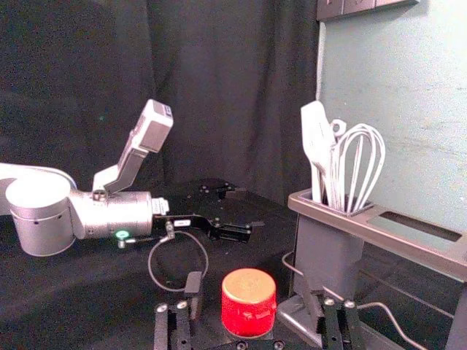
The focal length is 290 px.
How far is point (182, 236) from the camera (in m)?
0.539
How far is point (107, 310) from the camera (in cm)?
36.8
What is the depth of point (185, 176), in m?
0.849
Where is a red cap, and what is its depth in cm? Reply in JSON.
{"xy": [249, 302], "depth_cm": 14.0}
